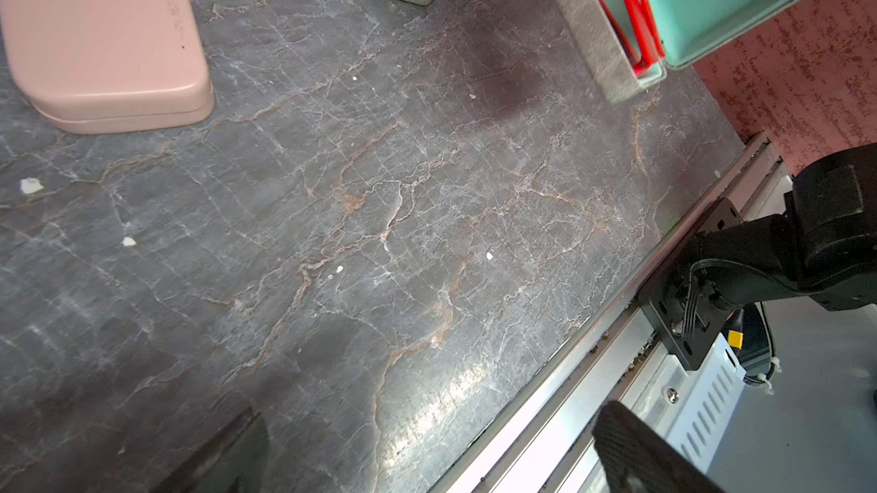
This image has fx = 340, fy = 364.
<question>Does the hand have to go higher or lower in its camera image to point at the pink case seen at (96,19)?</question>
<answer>Go up to aim at the pink case.</answer>
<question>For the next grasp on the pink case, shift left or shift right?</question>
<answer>Looks like left.</answer>
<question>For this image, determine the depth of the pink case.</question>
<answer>Estimated at 15.1 centimetres.</answer>
